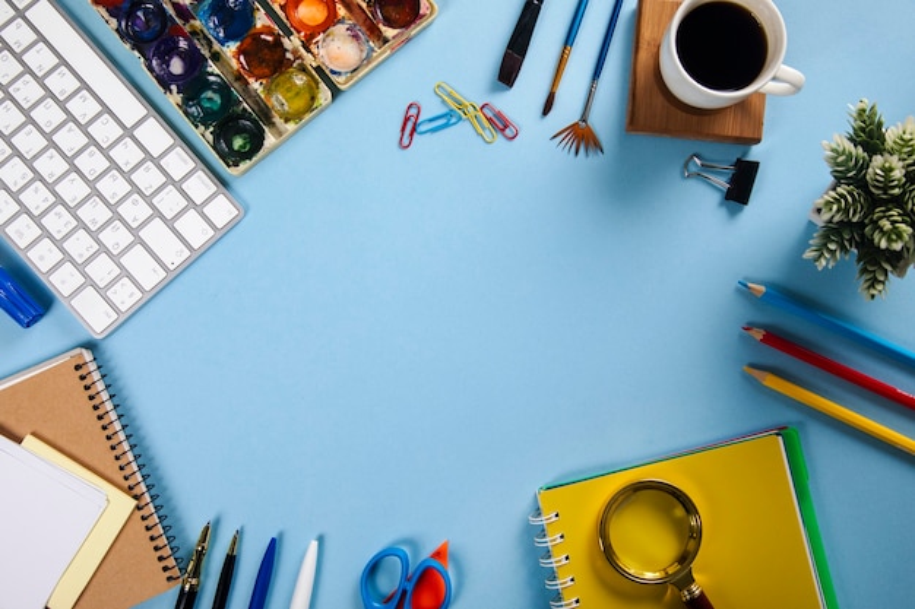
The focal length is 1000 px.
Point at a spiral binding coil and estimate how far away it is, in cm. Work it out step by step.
Pixel: (129, 465)
Opposite edges: (88, 362), (179, 579)
Size in the image = sqrt((179 - 88)^2 + (579 - 362)^2) = 235 px
Real size ≈ 14.1 cm
Depth = focal length * real size / size in the image = 1000 * 14.1 / 235 = 60.0 cm
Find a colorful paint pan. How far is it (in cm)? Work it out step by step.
Pixel: (174, 60)
Opposite edges: (148, 54), (202, 66)
Size in the image = sqrt((202 - 148)^2 + (66 - 54)^2) = 55 px
Real size ≈ 3.2 cm
Depth = focal length * real size / size in the image = 1000 * 3.2 / 55 = 58.2 cm
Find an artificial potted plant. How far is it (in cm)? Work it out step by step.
Pixel: (868, 200)
Opposite edges: (863, 292), (874, 104)
Size in the image = sqrt((874 - 863)^2 + (292 - 104)^2) = 188 px
Real size ≈ 9.9 cm
Depth = focal length * real size / size in the image = 1000 * 9.9 / 188 = 52.7 cm
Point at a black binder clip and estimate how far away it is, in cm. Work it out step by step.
Pixel: (731, 186)
Opposite edges: (683, 164), (753, 183)
Size in the image = sqrt((753 - 683)^2 + (183 - 164)^2) = 73 px
Real size ≈ 4.3 cm
Depth = focal length * real size / size in the image = 1000 * 4.3 / 73 = 58.9 cm
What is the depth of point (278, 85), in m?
0.584
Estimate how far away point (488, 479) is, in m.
0.608
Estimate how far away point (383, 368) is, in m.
0.607
